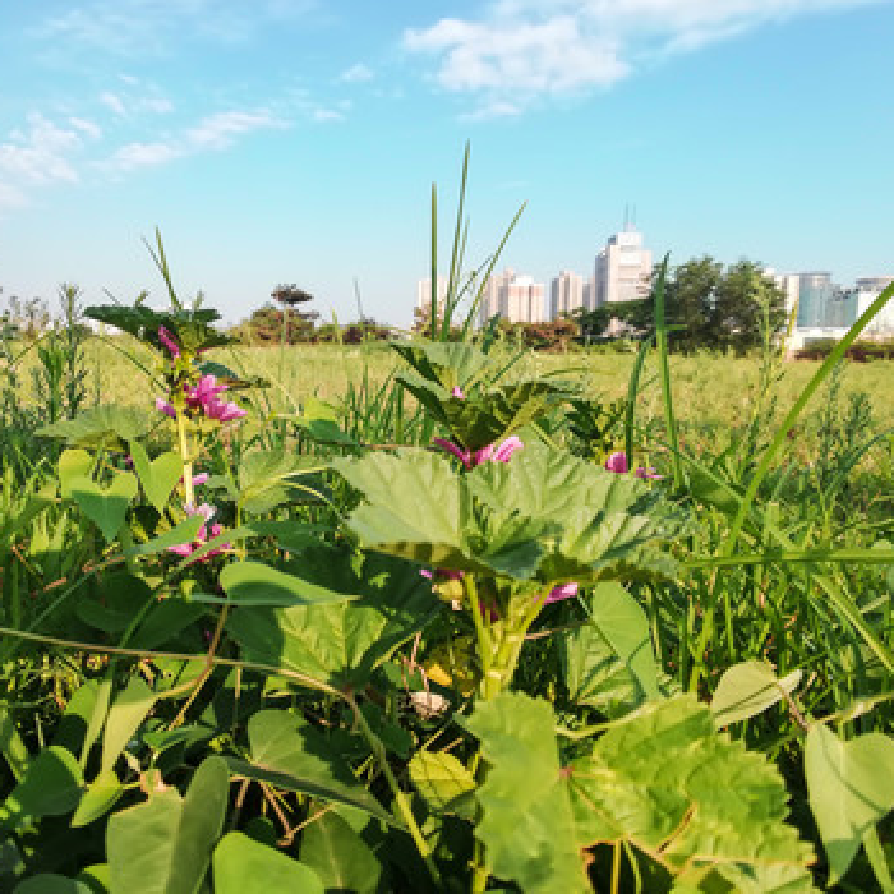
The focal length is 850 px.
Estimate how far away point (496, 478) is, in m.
0.312
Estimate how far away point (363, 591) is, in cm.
33.2
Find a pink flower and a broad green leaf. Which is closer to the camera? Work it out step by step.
Pink flower: at (481, 453), depth ≈ 37.2 cm
Broad green leaf: at (340, 624), depth ≈ 33.0 cm
Comparison: 33.0 < 37.2
Answer: broad green leaf
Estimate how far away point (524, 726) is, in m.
0.267
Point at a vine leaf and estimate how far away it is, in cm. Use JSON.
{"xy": [849, 790], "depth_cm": 28.3}
